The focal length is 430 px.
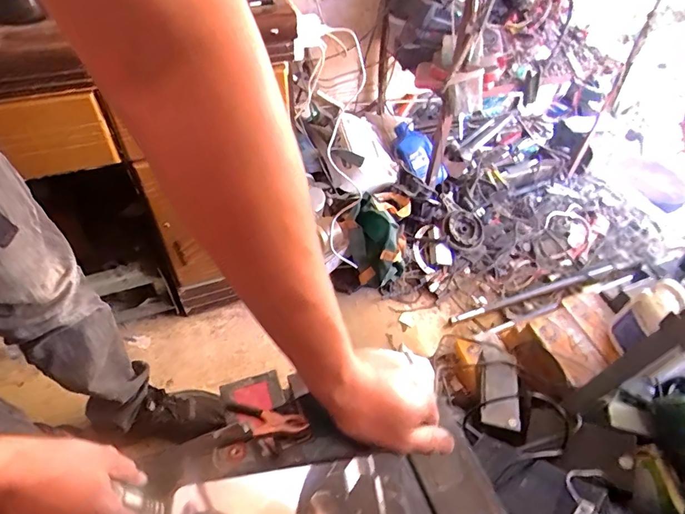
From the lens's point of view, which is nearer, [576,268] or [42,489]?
[42,489]

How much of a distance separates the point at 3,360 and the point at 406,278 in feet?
3.296

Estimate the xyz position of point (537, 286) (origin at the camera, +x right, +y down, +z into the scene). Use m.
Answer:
(0.534, 0.081, 1.166)

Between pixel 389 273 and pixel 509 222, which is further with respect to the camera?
pixel 509 222

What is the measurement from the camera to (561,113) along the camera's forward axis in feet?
5.689

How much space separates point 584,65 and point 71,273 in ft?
3.834

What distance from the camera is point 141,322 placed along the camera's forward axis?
1088 millimetres

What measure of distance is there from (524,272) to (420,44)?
66.4 centimetres

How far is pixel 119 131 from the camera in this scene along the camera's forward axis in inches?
27.28

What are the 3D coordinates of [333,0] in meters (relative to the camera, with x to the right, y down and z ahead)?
(-0.024, -0.667, 1.109)

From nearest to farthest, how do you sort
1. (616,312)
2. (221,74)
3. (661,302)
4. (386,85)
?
(221,74)
(661,302)
(616,312)
(386,85)

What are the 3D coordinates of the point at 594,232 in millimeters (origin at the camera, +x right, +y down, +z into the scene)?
(729, -72, 1233)

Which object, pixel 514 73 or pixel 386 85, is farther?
pixel 386 85

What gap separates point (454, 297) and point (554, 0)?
28.94 inches

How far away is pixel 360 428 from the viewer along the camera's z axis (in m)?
0.323

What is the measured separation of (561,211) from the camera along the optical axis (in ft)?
4.156

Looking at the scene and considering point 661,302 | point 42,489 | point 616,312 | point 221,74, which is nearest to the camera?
point 221,74

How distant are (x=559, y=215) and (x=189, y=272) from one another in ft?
3.412

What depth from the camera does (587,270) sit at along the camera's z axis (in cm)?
118.9

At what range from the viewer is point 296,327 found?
0.926ft

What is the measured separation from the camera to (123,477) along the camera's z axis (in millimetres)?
398

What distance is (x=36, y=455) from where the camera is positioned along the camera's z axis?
1.119 feet

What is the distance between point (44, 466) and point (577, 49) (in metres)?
1.256
